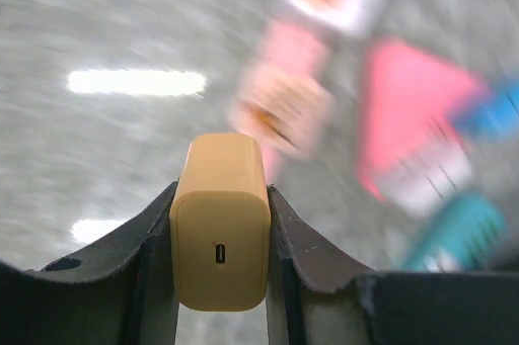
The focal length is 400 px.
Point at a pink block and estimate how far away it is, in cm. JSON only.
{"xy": [414, 87], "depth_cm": 33.3}
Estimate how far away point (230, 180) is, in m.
0.111
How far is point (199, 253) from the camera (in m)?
0.084
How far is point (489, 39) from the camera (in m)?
0.378
